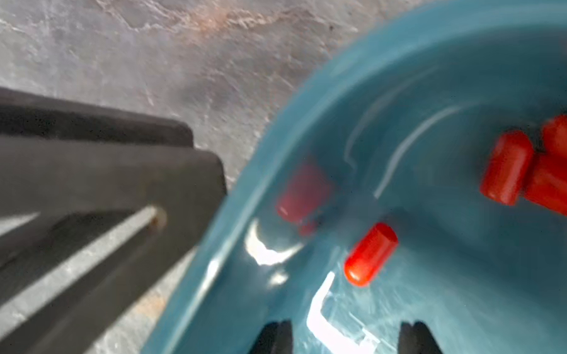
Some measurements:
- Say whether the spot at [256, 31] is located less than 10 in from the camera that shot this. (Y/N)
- Y
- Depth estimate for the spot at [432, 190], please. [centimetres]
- It's about 11.9 cm away.
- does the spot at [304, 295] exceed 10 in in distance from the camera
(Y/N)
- N
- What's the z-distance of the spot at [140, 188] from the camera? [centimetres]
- Its depth is about 8.5 cm.
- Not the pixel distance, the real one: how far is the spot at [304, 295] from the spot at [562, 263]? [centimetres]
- I'd say 7.4 cm.
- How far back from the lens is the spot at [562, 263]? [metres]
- I'd estimate 0.109 m.
